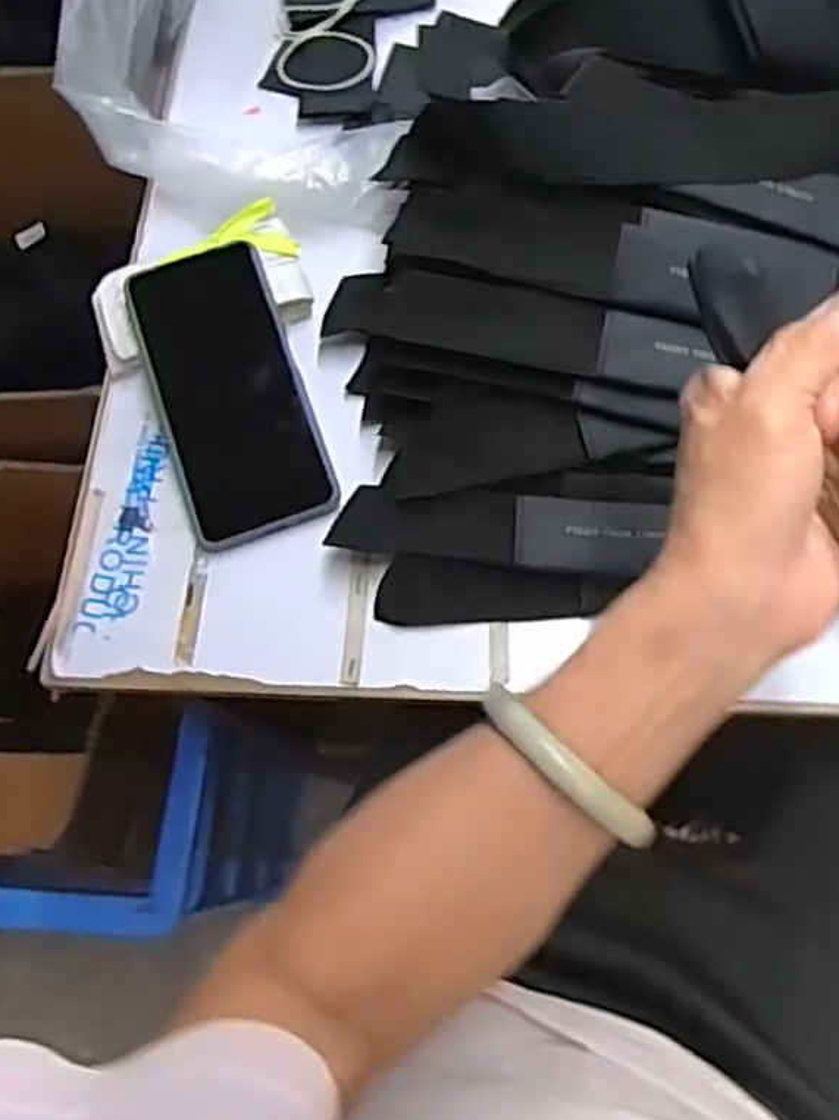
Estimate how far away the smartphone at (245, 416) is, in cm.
51.9
